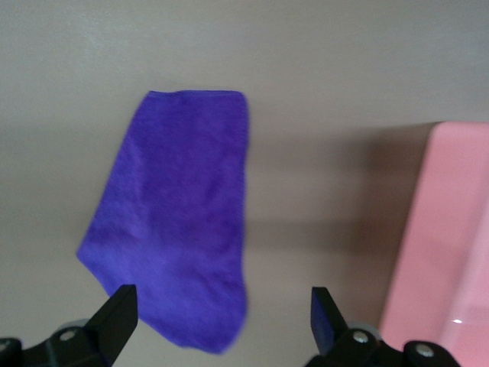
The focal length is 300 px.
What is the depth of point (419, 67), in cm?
25.8
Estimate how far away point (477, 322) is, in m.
0.337
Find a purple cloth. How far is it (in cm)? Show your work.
Pixel: (163, 235)
Opposite edges: (92, 220), (242, 222)
Size in pixels = √((242 − 92)² + (222 − 220)²) = 150 px
Real size ≈ 15.5 cm
Distance from the camera = focal length × real size ÷ size in pixels = 300 × 15.5 ÷ 150 = 31.0 cm
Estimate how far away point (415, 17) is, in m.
0.247
